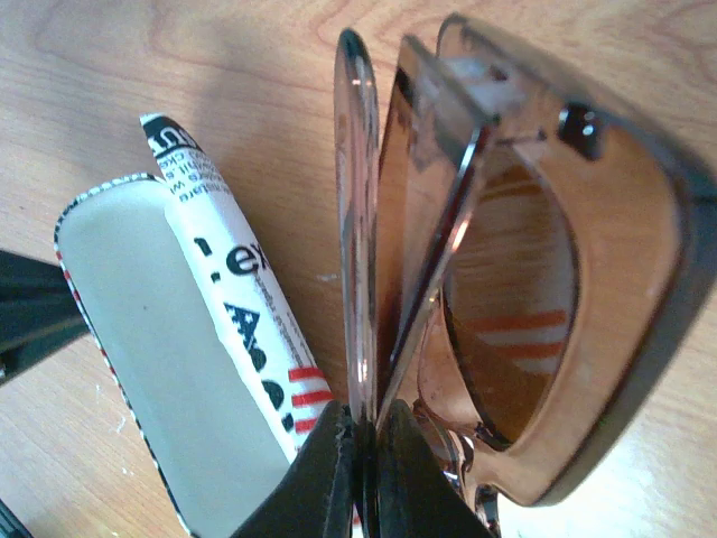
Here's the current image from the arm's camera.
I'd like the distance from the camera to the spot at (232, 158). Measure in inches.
Roughly 7.2 inches.
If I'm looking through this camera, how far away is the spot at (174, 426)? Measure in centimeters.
Looks like 18.0 centimeters.
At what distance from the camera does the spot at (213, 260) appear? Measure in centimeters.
Estimated at 13.4 centimeters.
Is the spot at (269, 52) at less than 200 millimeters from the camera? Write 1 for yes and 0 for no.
1
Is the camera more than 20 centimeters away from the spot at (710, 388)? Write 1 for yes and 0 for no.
0
